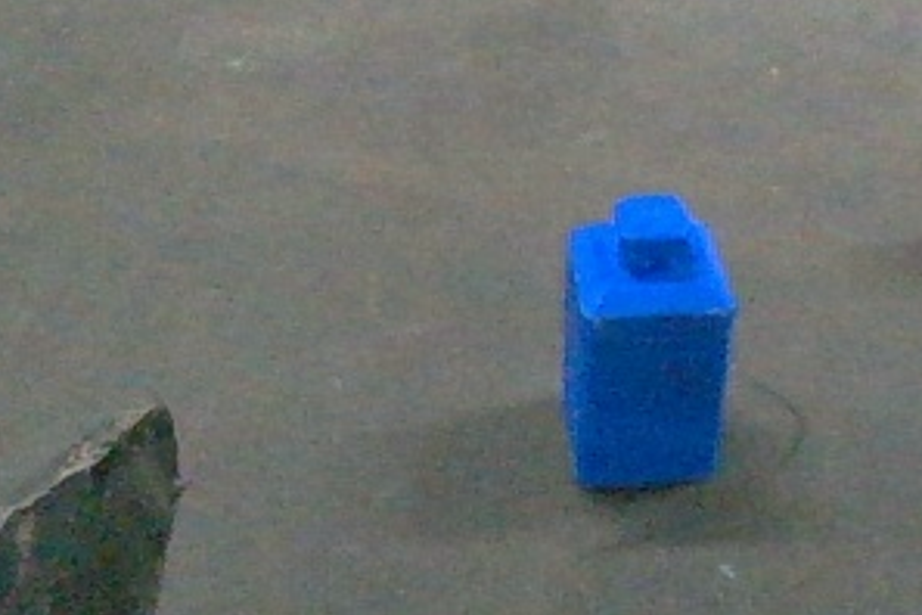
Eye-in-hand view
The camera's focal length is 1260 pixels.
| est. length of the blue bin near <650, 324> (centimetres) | 9.5 |
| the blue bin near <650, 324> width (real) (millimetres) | 48 |
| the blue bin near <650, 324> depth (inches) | 14.5 |
